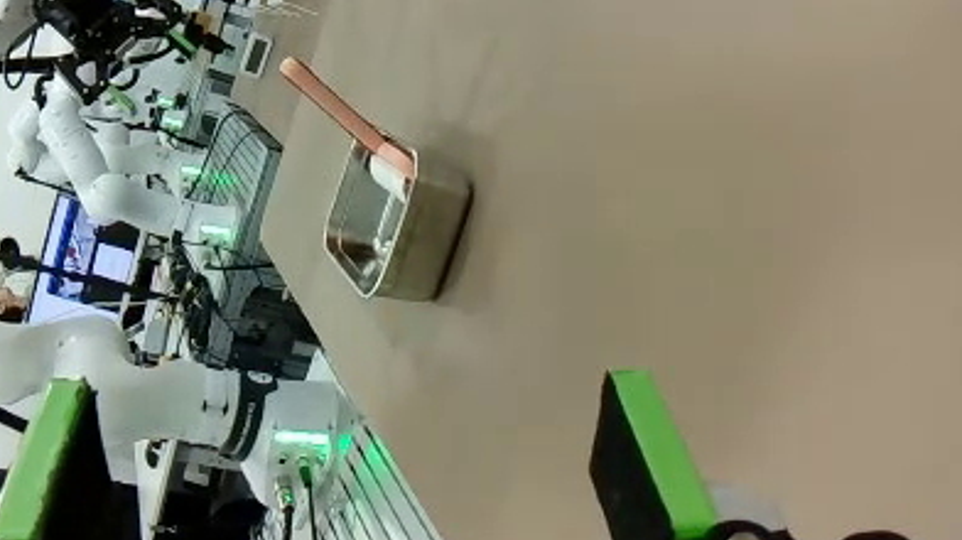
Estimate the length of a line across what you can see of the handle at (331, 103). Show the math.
Physical span ≈ 14.6 cm
Endpoints: (282, 60), (413, 175)
Span in pixels = √((413 − 282)² + (175 − 60)²) = 174 px
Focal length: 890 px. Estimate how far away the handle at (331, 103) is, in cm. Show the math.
Depth = focal length × physical span / span in pixels = 890 × 14.6 / 174 = 74.7 cm
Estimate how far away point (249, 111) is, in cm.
271.3
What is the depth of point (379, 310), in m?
0.820
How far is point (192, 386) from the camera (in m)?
1.138
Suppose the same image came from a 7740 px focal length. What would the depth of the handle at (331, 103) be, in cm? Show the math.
Depth = focal length × physical span / span in pixels = 7740 × 14.6 / 174 = 649.4 cm
